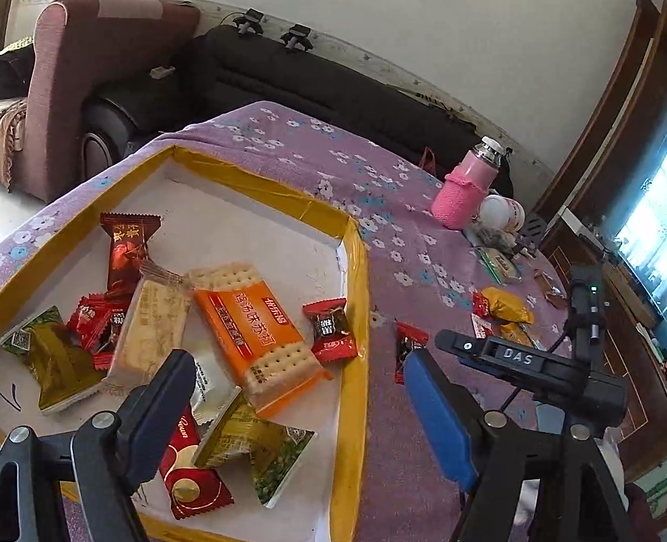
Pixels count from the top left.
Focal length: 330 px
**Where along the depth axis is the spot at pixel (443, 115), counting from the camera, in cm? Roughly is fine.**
155 cm from the camera.

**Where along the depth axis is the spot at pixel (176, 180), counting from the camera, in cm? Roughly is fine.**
32 cm from the camera.

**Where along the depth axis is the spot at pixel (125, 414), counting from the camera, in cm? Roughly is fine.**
7 cm from the camera.

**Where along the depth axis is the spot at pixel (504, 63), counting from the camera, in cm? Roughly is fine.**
138 cm from the camera.

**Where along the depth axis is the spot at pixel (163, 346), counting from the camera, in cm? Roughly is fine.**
17 cm from the camera.

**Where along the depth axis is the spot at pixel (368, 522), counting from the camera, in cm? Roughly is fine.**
17 cm from the camera.

